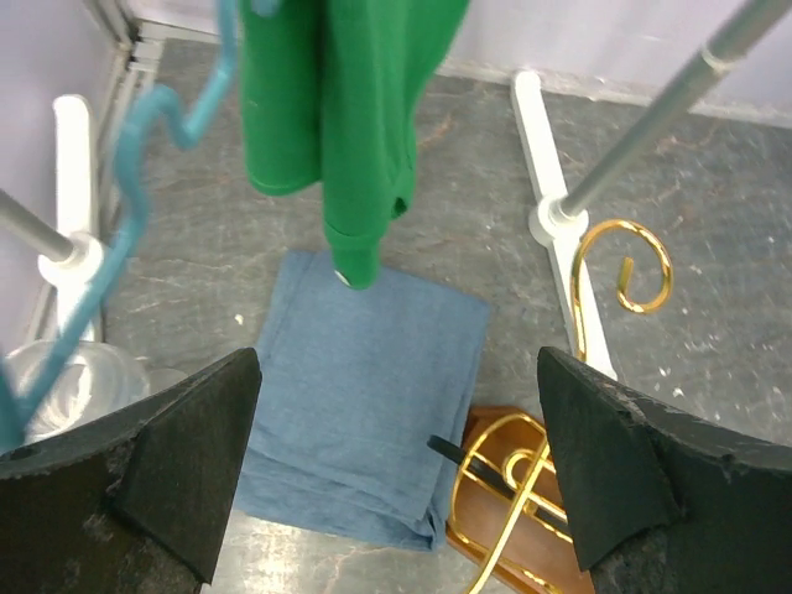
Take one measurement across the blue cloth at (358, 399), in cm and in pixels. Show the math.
Actual span ≈ 24.4 cm
Edge pixels: (332, 532), (385, 270)
Span in the image = √((385 - 332)² + (532 - 270)²) = 267 px
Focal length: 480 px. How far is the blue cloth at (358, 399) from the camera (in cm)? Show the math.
Distance = focal length × actual span / span in the image = 480 × 24.4 / 267 = 43.9 cm
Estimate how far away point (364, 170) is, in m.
0.250
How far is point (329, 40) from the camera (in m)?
0.172
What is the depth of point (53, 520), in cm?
6.2
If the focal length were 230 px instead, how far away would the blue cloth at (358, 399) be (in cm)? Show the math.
Distance = focal length × actual span / span in the image = 230 × 24.4 / 267 = 21.0 cm
